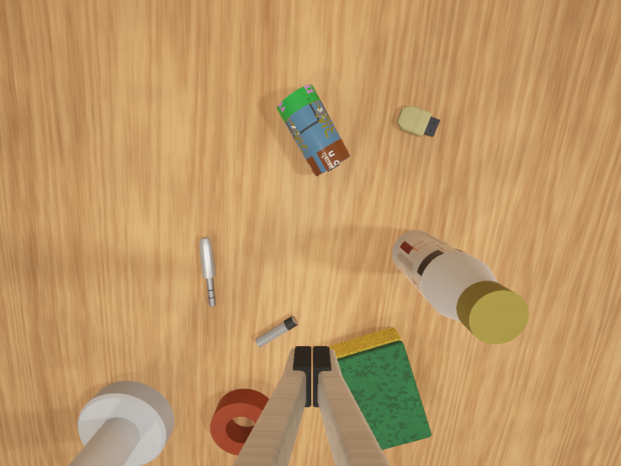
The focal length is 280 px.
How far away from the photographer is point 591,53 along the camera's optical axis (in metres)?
0.226

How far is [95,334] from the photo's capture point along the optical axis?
0.283 metres

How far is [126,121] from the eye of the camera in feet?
0.789

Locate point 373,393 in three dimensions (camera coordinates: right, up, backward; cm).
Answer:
(5.8, -14.8, -26.0)

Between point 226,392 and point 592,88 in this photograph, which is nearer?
point 592,88

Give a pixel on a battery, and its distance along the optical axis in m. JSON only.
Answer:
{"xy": [276, 331], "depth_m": 0.269}

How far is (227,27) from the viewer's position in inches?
8.85

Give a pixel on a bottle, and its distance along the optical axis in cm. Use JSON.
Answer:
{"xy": [461, 287], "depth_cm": 15.8}

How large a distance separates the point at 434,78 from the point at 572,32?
4.35 inches

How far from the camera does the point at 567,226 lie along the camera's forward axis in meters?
0.255

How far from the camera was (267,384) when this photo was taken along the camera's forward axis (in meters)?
0.293

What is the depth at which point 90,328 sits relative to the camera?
0.282 meters

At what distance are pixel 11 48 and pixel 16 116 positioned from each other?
52mm

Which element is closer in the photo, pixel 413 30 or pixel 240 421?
pixel 413 30

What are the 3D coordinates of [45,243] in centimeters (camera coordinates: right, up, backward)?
(-24.8, -1.0, -26.4)

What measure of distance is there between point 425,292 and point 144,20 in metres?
0.297

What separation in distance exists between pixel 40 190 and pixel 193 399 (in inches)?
9.82

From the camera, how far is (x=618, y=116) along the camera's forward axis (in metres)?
0.235

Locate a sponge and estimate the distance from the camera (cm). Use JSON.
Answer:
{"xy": [384, 387], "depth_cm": 25.8}

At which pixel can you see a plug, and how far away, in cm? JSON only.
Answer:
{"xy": [208, 267], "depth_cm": 25.5}

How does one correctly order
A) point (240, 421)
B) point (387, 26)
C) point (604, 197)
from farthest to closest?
point (240, 421) > point (604, 197) > point (387, 26)
